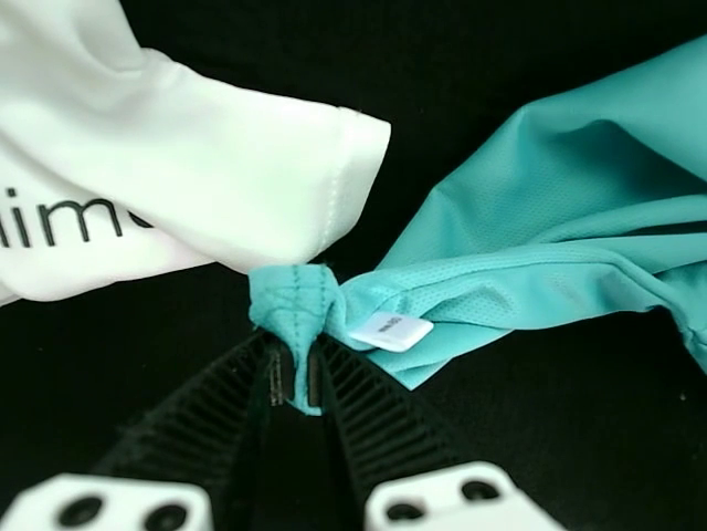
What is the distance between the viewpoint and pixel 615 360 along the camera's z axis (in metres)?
0.191

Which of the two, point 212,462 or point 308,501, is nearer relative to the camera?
point 212,462

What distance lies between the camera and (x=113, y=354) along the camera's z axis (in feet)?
0.674

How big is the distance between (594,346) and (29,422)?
235 mm

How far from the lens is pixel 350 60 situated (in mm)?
175

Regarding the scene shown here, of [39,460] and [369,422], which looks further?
[39,460]

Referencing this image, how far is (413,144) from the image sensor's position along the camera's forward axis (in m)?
0.180

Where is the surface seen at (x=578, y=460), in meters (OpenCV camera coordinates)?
(0.094, 0.080, 0.201)

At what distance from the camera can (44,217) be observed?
17.7 centimetres

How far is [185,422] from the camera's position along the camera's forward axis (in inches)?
3.58

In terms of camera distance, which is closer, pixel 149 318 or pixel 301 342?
pixel 301 342

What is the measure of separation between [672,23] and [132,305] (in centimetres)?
21.5

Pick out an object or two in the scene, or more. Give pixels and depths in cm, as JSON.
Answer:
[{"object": "white shirt", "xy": [167, 166], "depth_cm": 16.3}]

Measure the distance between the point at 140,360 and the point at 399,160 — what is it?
0.130 m

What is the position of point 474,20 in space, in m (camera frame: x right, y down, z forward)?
(0.044, -0.080, 0.168)

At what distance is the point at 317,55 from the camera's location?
0.175m

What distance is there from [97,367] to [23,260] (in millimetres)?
53

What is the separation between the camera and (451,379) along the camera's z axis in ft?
0.652
